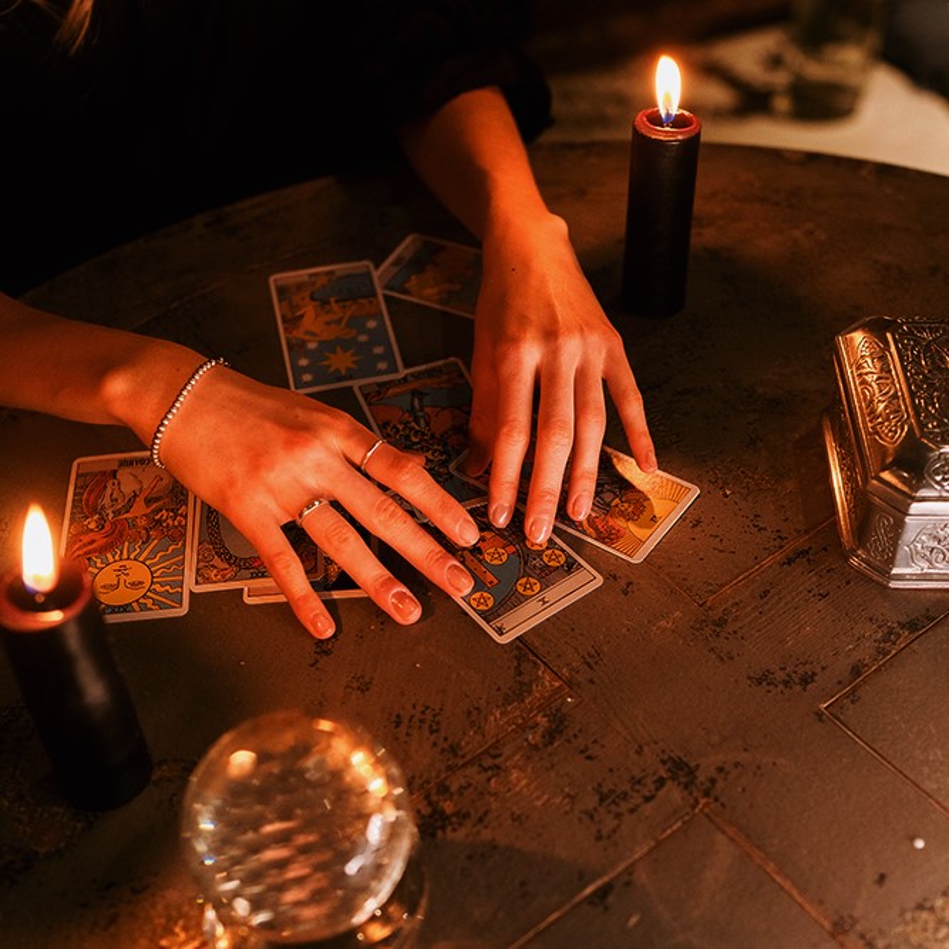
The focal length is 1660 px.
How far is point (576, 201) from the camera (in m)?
1.156
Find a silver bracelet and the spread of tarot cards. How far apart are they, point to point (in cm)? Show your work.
Silver bracelet: pixel (178, 406), depth: about 94.2 cm
Spread of tarot cards: pixel (409, 414), depth: about 100.2 cm
Difference across the image: about 12.9 cm
Depth difference = 100.2 - 94.2 = 6.0 cm
Total distance = sqrt(difference across the image^2 + depth difference^2) = sqrt(12.9^2 + 6.0^2) = 14.2 cm
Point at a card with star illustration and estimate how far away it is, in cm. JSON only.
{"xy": [518, 576], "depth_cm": 90.4}
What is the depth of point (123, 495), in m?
0.957
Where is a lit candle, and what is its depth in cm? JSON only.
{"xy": [659, 201], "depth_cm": 101.2}
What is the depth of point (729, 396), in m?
1.004
